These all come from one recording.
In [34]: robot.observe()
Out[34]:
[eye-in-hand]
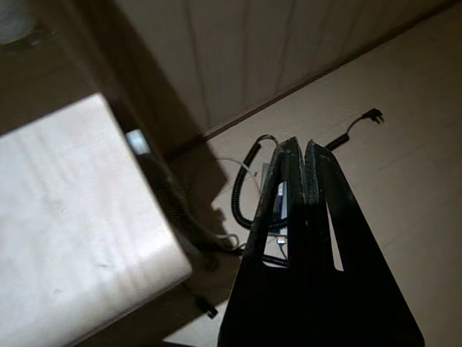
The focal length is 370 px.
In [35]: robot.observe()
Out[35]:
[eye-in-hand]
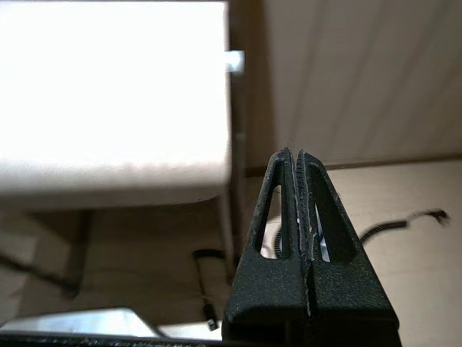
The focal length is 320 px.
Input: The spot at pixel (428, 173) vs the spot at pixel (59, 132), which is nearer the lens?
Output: The spot at pixel (59, 132).
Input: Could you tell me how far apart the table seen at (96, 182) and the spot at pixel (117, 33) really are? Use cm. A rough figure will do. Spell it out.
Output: Seventeen centimetres.
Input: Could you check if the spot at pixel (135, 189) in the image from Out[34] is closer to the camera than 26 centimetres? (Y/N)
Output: N.
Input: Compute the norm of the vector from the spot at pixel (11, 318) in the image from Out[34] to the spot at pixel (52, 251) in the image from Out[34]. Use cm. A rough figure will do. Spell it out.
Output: Seven centimetres.
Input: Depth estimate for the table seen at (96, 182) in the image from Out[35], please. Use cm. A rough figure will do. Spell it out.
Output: Twenty-five centimetres.
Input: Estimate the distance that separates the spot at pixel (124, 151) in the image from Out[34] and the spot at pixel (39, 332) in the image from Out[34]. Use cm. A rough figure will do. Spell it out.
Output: Eighteen centimetres.
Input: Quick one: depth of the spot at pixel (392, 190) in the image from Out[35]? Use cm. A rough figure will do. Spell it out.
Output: One hundred seven centimetres.
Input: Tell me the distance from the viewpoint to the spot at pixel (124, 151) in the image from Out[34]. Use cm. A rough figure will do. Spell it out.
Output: Forty centimetres.
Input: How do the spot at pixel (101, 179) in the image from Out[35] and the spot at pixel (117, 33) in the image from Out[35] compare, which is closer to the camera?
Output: The spot at pixel (101, 179) in the image from Out[35].
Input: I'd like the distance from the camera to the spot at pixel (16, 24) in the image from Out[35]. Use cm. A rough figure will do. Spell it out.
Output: Thirty-three centimetres.
